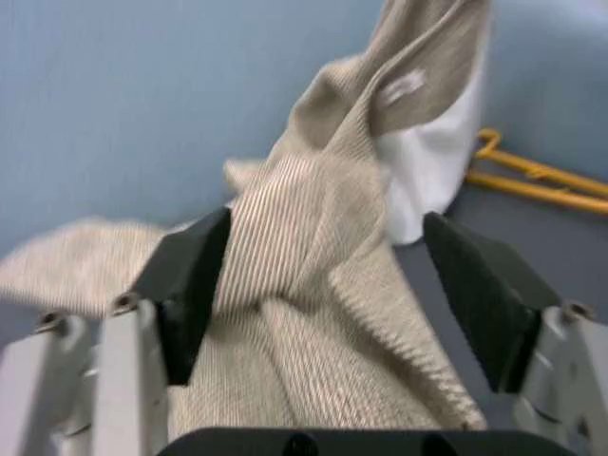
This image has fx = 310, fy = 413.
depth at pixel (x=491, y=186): 15.9 in
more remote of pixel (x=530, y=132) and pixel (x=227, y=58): pixel (x=227, y=58)
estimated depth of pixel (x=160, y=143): 21.8 in
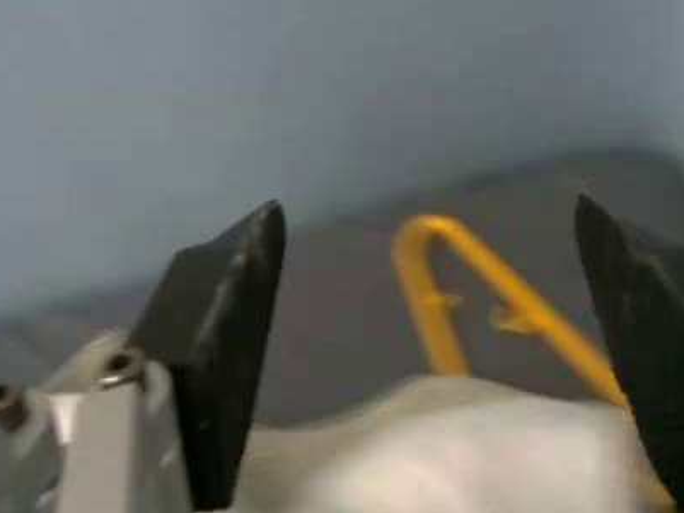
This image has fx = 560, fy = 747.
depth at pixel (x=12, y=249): 24.9 in
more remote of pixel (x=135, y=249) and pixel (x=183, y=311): pixel (x=135, y=249)
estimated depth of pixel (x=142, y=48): 19.1 in
